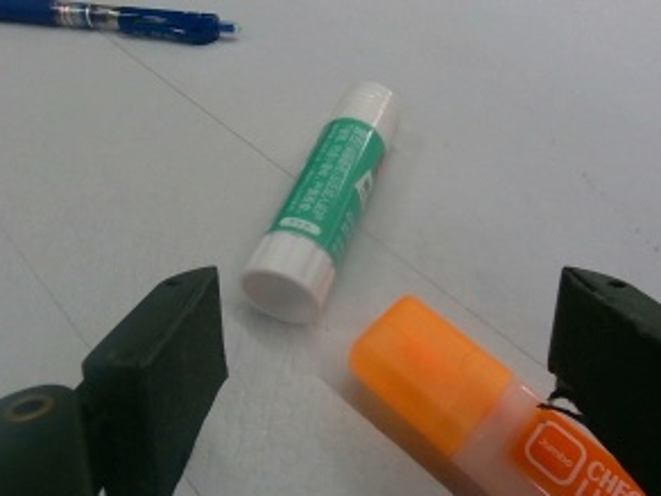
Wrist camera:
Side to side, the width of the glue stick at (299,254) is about 2.2 centimeters.
